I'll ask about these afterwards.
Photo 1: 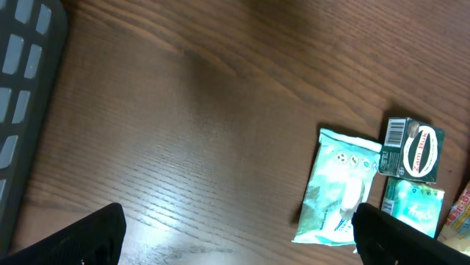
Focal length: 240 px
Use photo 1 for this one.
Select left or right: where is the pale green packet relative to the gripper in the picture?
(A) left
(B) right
B
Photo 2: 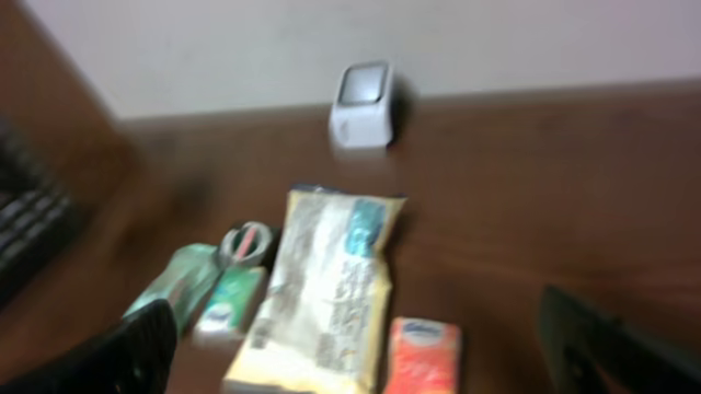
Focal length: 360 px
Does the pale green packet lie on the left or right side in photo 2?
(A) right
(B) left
B
